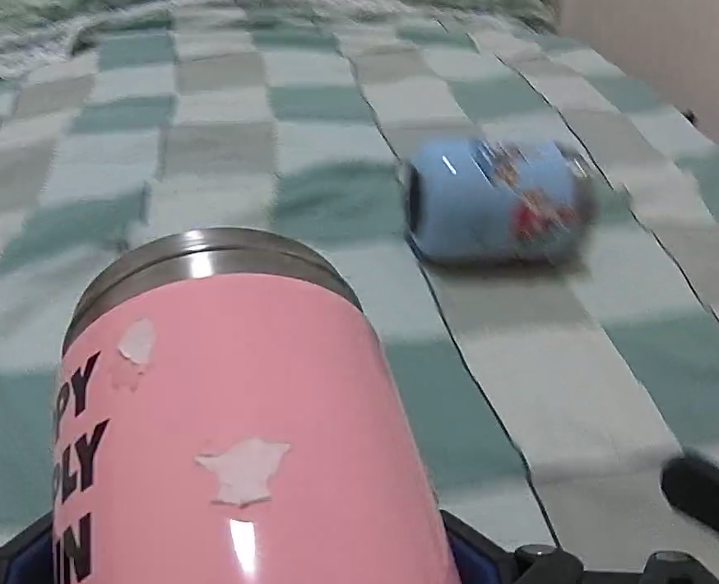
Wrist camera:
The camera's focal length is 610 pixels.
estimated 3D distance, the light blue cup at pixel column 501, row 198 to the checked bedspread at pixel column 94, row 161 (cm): 33.6
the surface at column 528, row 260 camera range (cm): 41.2
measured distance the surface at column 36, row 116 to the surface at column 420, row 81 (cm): 41.9
